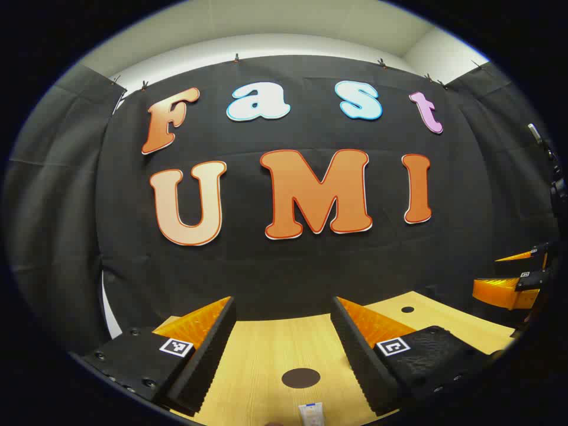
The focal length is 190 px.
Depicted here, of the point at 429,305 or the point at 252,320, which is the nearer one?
the point at 429,305

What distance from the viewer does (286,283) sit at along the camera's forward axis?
27.13 inches

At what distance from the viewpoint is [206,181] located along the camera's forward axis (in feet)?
2.16

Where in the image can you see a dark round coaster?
(301,377)

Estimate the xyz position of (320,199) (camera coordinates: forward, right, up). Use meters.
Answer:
(0.661, 0.131, 0.056)

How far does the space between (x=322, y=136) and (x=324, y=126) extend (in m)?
0.05

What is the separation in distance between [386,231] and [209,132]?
80.7cm

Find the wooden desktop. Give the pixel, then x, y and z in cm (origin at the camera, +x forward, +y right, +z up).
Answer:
[260, 355], at (45.8, -7.7, -53.8)

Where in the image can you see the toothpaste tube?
(310, 414)

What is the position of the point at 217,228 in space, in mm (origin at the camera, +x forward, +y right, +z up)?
(665, -245, -65)

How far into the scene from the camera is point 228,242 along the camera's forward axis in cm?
67.5

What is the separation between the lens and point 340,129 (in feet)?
2.10

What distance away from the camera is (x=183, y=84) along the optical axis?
23.98 inches

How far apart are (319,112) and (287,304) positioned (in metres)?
0.88

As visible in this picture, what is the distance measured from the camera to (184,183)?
0.65 metres

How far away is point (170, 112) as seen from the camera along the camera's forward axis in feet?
2.04

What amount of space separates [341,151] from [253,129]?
0.34 m

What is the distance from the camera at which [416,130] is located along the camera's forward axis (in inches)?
24.01
